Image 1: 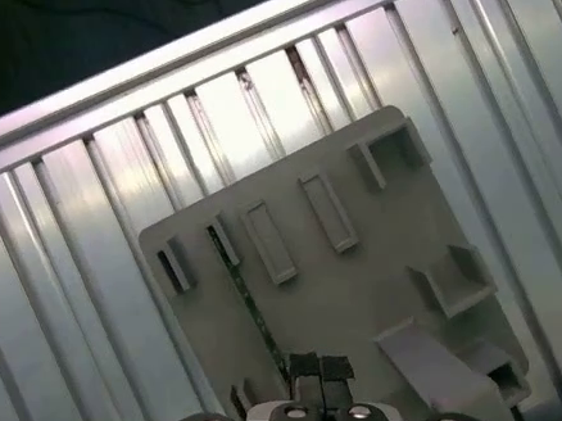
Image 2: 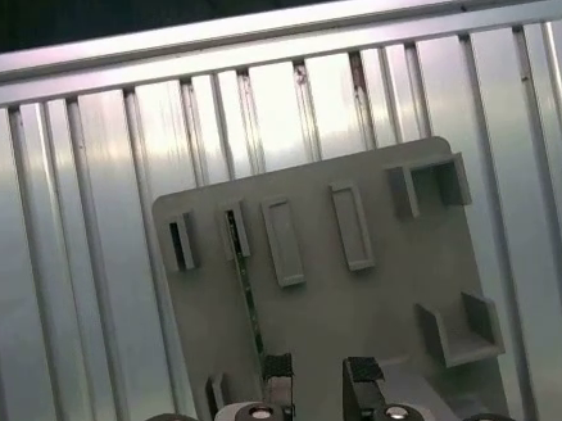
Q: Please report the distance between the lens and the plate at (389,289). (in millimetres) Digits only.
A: 346
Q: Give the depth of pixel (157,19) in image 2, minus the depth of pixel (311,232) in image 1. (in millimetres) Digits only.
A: 801
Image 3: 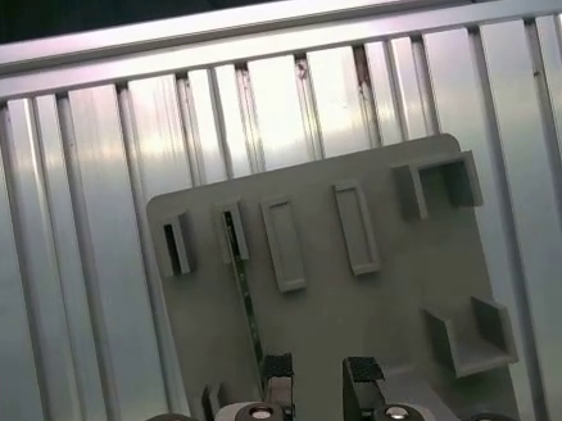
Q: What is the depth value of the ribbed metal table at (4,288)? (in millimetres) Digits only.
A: 332
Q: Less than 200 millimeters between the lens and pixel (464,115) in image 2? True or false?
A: False.
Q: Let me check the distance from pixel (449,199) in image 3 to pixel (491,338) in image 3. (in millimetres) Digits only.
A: 89
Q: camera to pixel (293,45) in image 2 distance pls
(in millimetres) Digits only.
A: 348
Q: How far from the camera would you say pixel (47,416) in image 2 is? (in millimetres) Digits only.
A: 351
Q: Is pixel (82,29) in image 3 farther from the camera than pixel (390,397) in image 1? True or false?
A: True.
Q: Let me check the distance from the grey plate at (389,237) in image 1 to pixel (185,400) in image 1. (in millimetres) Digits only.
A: 185
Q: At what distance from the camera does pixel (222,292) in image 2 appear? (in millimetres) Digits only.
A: 344
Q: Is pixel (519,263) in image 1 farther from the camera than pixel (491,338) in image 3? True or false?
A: True.
